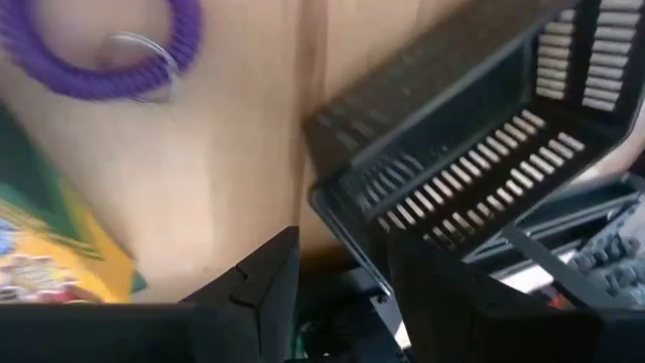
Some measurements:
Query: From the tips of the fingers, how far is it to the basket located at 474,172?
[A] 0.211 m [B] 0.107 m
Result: B
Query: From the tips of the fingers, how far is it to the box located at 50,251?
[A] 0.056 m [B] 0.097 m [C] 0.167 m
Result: B
